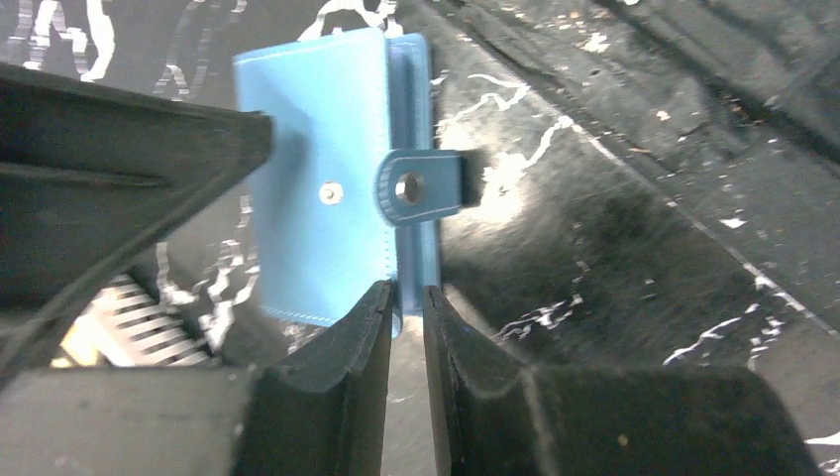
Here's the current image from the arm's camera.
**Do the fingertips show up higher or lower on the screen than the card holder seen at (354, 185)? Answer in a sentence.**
The fingertips are lower in the image.

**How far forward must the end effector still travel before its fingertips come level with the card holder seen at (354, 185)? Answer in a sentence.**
Only counting the approach direction, the card holder seen at (354, 185) is forward of the fingertip plane by 2.8 centimeters.

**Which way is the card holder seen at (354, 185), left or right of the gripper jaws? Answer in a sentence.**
Compared with the jaws, the card holder seen at (354, 185) is off to the left.

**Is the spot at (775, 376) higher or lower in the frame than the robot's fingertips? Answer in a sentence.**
In the frame, the spot at (775, 376) appears lower than the robot's fingertips.

